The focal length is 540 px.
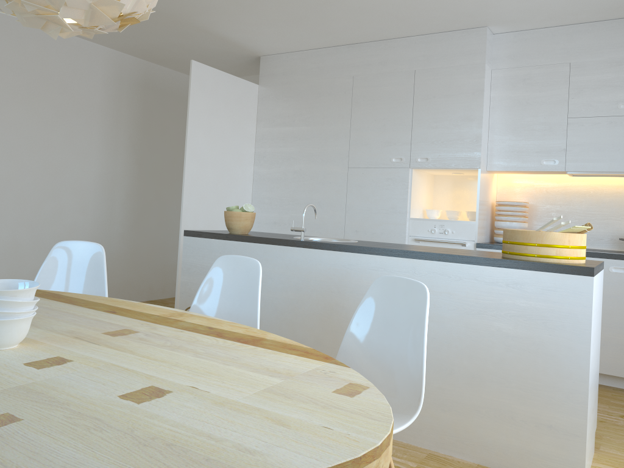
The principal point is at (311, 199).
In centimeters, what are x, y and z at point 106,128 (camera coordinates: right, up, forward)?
(-214, 75, 562)

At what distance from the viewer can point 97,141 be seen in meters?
5.53

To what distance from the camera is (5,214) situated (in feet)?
15.7

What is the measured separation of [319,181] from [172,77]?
8.10 feet

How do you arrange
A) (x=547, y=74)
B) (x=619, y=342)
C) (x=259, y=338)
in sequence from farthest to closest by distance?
1. (x=547, y=74)
2. (x=619, y=342)
3. (x=259, y=338)

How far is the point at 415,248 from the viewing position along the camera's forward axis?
2.91m

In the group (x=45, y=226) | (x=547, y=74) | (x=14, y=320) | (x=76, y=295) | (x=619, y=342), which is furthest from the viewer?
(x=45, y=226)

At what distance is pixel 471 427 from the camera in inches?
98.7

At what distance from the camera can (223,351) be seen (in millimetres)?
1433

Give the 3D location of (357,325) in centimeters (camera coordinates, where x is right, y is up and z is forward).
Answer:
(17, -46, 199)

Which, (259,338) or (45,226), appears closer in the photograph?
(259,338)

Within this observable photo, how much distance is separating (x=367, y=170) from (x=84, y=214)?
9.44 feet

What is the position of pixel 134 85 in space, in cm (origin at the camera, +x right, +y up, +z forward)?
(-194, 125, 591)

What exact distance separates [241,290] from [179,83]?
466 cm

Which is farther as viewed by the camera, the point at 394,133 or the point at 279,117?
the point at 279,117

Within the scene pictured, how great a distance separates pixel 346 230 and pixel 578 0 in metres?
2.57

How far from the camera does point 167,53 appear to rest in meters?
5.70

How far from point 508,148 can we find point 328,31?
1.83 meters

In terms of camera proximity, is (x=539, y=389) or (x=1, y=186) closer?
(x=539, y=389)

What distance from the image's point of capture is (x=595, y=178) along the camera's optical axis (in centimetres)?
442

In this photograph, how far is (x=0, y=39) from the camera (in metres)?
4.68

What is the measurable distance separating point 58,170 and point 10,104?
0.73 meters

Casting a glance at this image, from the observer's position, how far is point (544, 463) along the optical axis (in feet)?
7.67
